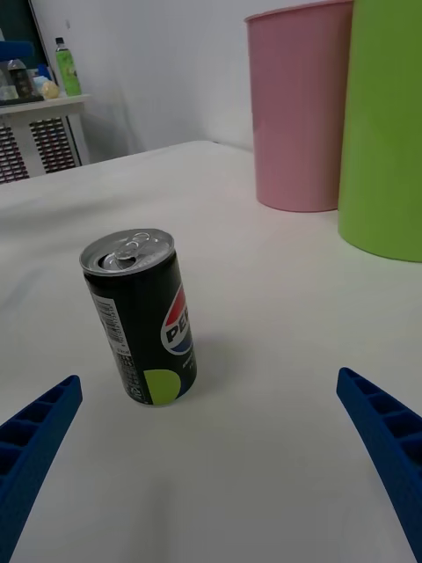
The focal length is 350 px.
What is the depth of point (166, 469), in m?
0.190
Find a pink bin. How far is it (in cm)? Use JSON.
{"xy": [299, 102], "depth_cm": 38.6}
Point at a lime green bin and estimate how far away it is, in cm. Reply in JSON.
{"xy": [386, 123], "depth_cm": 28.9}
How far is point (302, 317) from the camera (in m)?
0.284
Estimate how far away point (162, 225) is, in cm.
47.7
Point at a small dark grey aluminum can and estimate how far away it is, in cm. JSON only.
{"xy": [141, 319], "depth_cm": 18.6}
